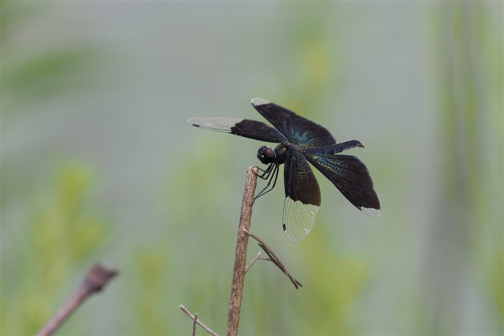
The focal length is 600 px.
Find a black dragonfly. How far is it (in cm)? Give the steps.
Pixel: (296, 163)
Edges: (192, 118), (378, 216)
Apparent size = sqrt((378 - 192)**2 + (216 - 118)**2) = 210 px
True size ~ 6.9 cm
Distance = focal length * true size / apparent size = 600 * 6.9 / 210 = 19.7 cm
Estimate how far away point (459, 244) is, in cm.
24.4
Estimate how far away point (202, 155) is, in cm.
26.0
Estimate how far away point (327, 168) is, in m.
0.200
